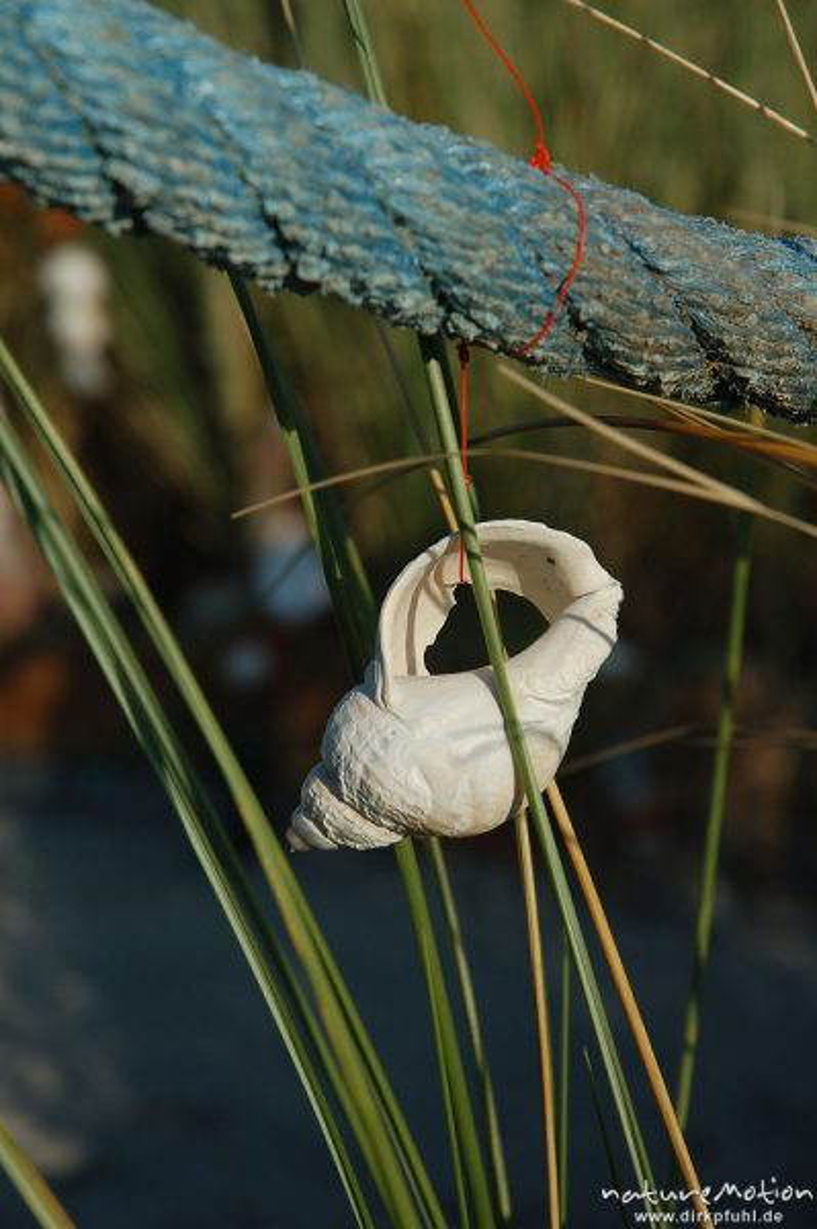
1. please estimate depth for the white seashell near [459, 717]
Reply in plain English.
It's roughly 41.1 centimeters from the lens.
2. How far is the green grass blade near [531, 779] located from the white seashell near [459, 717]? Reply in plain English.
The distance is about 1.7 centimeters.
